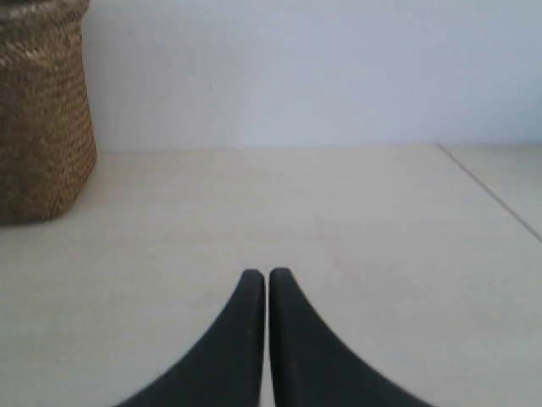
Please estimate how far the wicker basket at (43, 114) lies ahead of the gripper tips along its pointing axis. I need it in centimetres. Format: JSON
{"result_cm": 35.8}
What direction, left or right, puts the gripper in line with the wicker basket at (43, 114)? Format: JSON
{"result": "left"}
